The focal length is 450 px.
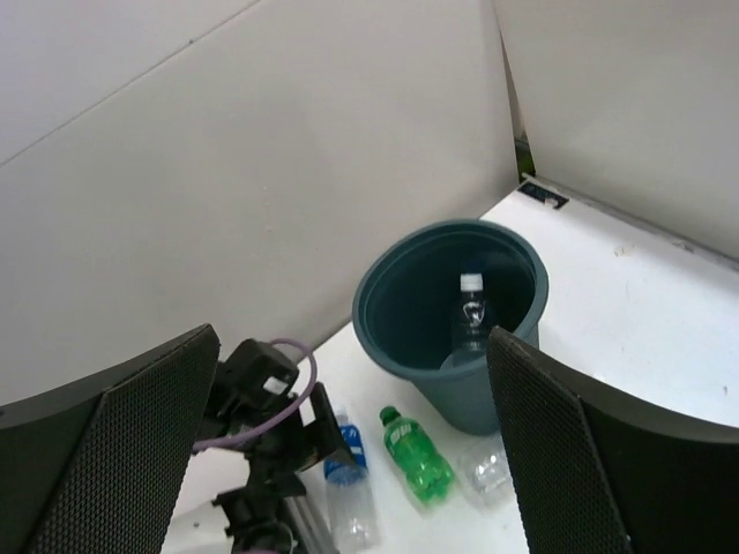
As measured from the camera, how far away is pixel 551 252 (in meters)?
0.81

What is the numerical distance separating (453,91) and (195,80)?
1.398 ft

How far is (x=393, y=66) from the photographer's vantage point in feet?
2.30

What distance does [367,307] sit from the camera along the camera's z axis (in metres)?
0.59

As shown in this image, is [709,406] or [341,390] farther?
[341,390]

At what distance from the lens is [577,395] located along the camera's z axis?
0.09m

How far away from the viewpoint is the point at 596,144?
0.74 meters

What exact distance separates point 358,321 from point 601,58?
498 mm

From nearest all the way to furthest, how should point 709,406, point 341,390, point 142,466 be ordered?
point 142,466
point 709,406
point 341,390

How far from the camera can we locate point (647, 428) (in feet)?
0.23

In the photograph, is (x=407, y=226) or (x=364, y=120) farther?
(x=407, y=226)

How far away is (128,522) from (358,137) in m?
0.71

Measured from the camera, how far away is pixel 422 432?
651 millimetres

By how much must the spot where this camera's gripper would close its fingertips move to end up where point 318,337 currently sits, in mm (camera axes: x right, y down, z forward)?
(-102, 95, 796)

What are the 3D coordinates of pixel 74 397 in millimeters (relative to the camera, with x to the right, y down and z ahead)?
(-57, 22, 86)

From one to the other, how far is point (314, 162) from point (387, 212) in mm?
189

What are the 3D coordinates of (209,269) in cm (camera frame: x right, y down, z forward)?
(-26.1, -2.4, 73.5)

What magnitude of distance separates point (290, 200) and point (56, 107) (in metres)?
0.33

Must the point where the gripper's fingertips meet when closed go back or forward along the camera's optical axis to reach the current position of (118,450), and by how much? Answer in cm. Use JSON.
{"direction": "back", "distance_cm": 5.7}

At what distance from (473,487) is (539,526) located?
56.6 cm

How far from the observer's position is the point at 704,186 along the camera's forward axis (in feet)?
2.03

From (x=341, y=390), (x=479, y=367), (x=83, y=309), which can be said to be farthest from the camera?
(x=341, y=390)

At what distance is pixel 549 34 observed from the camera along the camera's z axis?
67.2 cm

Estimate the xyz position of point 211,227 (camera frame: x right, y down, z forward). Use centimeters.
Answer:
(-24.4, -8.7, 69.7)

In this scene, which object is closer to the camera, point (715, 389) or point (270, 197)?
point (715, 389)

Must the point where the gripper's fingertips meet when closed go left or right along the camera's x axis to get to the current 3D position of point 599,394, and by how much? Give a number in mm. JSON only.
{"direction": "right", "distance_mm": 53}

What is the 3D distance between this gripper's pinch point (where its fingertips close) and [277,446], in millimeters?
439
